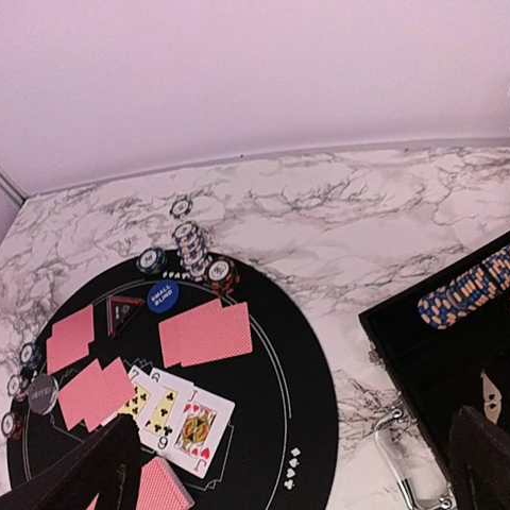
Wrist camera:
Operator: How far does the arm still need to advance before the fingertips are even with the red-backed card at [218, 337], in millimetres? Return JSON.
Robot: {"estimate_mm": 259}
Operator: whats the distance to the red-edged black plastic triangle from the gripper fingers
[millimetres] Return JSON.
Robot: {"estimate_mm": 439}
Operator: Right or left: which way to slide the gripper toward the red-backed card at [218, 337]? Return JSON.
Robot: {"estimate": "left"}
